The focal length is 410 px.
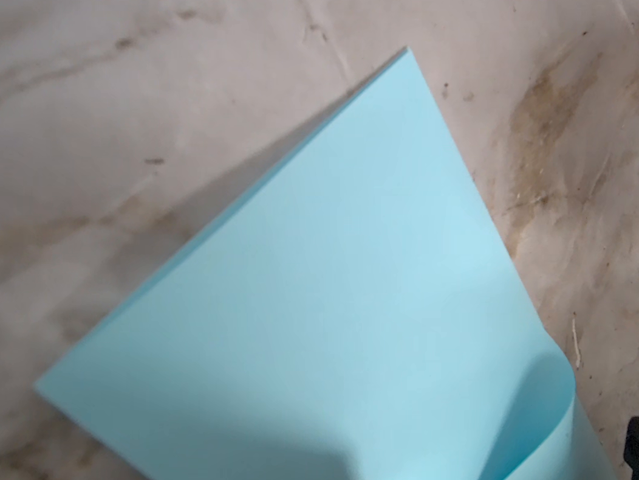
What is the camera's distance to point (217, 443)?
0.257 feet

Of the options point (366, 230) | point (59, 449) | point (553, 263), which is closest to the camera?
point (59, 449)

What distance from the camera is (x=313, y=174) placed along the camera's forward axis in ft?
0.293

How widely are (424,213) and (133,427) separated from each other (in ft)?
0.251

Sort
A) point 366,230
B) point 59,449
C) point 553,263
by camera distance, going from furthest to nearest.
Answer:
point 553,263 → point 366,230 → point 59,449

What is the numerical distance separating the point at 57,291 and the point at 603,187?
6.54 inches

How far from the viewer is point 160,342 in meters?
0.074

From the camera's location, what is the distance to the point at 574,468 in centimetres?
13.7

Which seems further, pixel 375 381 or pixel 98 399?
pixel 375 381

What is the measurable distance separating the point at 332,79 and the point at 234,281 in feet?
0.149

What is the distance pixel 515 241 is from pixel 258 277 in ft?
0.268

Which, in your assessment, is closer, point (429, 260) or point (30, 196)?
point (30, 196)

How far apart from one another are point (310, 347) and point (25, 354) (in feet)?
0.160

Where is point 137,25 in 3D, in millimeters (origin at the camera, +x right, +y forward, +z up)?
(-30, 75, 33)

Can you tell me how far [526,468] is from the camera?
4.84 inches

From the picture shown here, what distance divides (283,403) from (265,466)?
0.013 metres

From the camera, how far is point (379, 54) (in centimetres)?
9.8

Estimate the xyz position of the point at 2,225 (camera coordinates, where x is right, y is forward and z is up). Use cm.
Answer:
(-4.7, 6.6, 0.2)

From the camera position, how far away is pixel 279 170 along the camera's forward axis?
3.39 inches

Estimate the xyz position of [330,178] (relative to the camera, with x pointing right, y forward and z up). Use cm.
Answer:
(0.3, 9.1, 1.2)

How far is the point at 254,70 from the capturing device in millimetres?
84

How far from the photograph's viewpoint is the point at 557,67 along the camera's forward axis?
5.12 inches

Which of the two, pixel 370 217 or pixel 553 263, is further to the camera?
pixel 553 263
